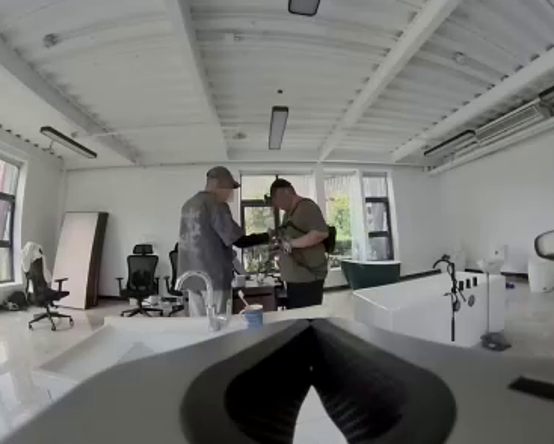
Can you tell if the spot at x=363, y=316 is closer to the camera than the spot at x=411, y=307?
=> no
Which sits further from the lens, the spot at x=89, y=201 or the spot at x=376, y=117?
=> The spot at x=89, y=201 is the farther one.
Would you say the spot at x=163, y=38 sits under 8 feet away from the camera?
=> yes
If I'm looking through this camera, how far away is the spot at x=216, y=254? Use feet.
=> Roughly 5.0 feet from the viewpoint.
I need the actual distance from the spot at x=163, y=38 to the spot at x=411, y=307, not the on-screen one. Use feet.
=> approx 9.4 feet
